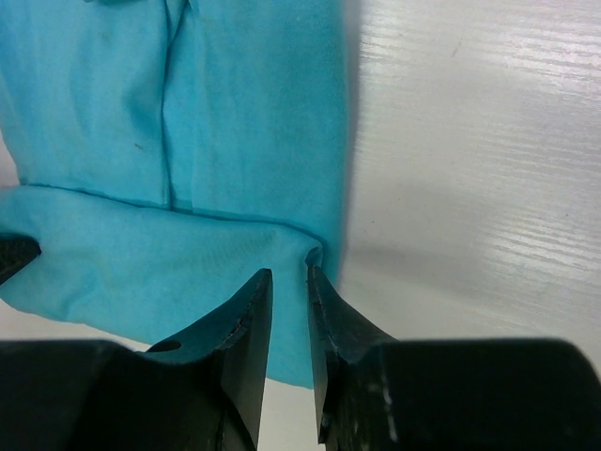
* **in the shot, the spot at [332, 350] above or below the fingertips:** below
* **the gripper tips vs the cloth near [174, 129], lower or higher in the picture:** lower
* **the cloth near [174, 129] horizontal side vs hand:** left
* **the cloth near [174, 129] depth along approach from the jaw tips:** 2.8 inches
